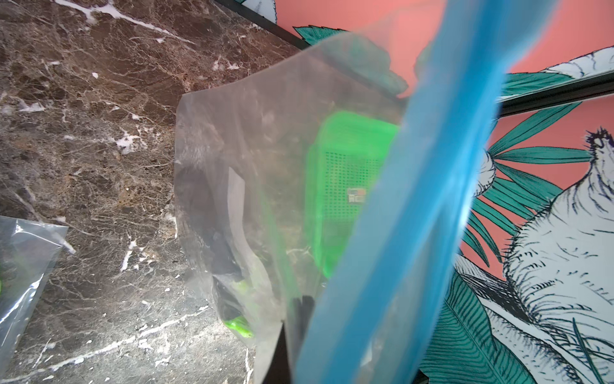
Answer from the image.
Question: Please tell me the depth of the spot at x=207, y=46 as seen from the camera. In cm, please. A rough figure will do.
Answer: 35 centimetres

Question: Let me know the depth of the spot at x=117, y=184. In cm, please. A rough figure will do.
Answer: 29 centimetres

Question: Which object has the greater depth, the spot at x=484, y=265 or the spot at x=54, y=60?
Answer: the spot at x=484, y=265

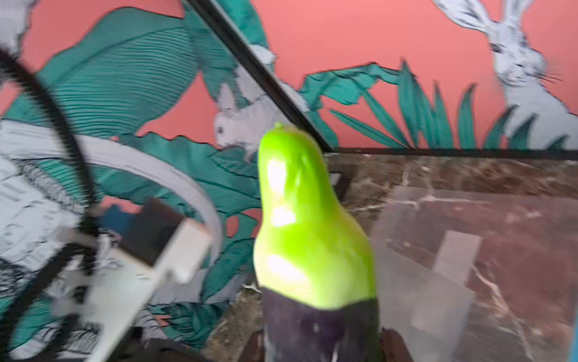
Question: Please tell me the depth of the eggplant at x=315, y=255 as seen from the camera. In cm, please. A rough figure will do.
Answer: 7 centimetres

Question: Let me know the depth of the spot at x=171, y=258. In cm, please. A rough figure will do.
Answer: 22 centimetres

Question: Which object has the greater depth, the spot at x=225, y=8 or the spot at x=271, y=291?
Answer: the spot at x=225, y=8

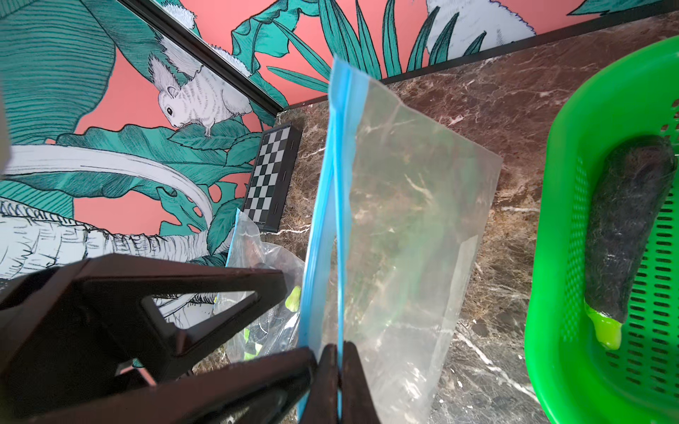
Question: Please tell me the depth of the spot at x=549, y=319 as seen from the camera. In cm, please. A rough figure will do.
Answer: 16 centimetres

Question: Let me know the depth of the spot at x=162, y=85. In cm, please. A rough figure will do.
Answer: 54 centimetres

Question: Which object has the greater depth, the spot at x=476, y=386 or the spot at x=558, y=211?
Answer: the spot at x=476, y=386

